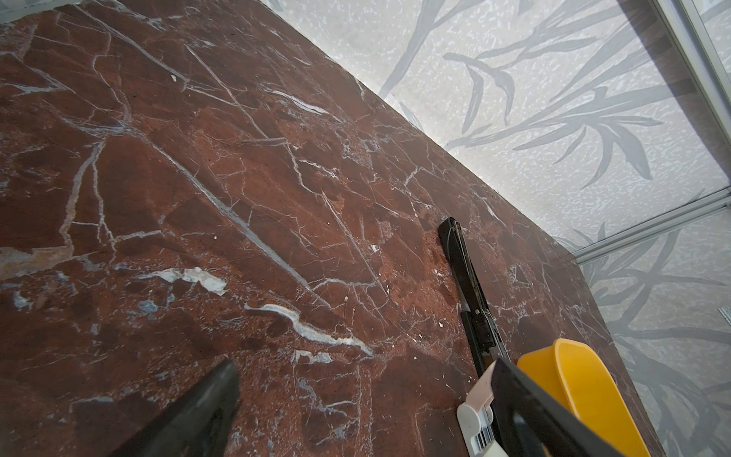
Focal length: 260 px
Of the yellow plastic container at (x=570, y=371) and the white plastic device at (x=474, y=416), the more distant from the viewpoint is the yellow plastic container.
